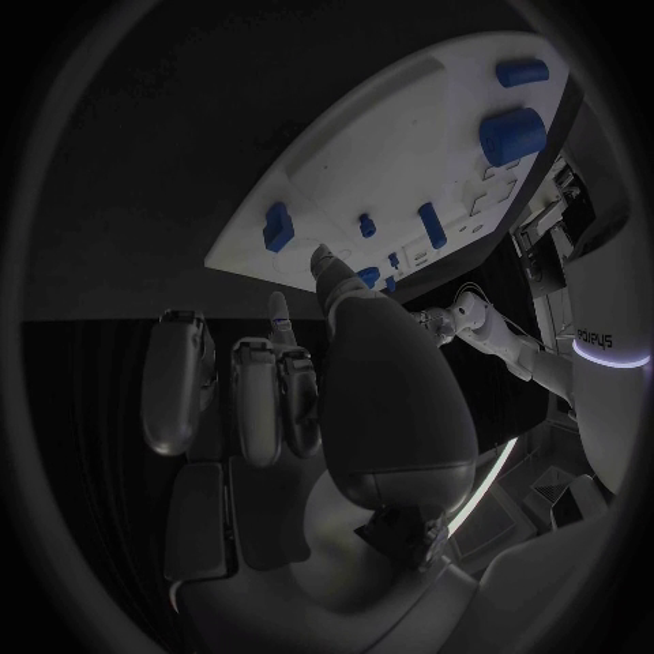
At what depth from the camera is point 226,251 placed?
0.15 metres

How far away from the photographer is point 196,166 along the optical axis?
0.271 ft

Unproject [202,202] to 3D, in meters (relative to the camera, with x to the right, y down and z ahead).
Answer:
(-0.089, -0.074, 0.106)

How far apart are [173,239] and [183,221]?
0.02 m

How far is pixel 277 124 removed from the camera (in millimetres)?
82

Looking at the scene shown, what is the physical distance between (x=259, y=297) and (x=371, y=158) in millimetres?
224

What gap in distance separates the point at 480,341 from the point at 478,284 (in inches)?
42.66

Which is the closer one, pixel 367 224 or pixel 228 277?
pixel 367 224

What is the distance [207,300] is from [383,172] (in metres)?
0.24

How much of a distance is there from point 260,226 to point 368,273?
0.20 metres

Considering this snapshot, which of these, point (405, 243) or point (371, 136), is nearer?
point (371, 136)

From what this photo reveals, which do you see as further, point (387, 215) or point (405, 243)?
point (405, 243)

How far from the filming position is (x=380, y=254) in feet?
0.87

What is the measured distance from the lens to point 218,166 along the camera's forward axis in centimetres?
9.0

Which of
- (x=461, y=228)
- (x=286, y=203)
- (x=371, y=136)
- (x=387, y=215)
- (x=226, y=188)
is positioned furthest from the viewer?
(x=461, y=228)

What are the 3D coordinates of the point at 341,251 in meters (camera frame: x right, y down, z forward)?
(0.024, -0.076, 0.224)

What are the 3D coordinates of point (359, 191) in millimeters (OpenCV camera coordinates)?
(28, -82, 124)

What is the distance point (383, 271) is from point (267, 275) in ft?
0.73

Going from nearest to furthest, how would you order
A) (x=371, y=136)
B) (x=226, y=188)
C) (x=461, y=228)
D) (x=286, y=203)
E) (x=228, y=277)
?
(x=371, y=136) → (x=226, y=188) → (x=286, y=203) → (x=228, y=277) → (x=461, y=228)

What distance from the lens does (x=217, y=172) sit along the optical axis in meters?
0.09

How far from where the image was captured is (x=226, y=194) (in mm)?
110

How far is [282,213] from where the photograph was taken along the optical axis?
125 millimetres

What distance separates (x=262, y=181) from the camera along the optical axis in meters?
0.11
